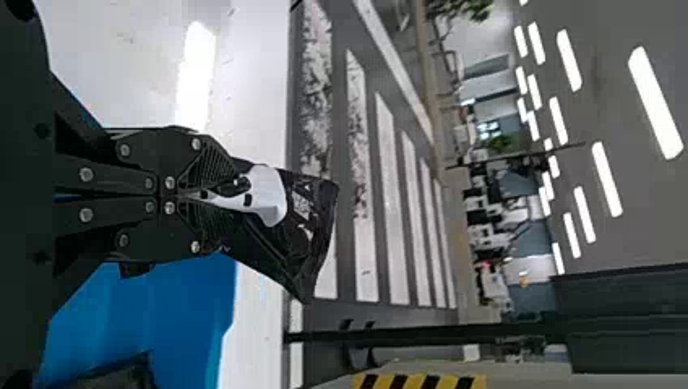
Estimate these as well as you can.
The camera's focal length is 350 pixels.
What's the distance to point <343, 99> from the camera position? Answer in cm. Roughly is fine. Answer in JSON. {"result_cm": 295}
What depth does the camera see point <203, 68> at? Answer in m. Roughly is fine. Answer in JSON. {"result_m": 0.43}
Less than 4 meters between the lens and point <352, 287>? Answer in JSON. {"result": true}
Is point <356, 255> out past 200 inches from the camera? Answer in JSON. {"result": false}
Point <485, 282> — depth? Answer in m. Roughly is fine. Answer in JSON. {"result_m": 6.89}
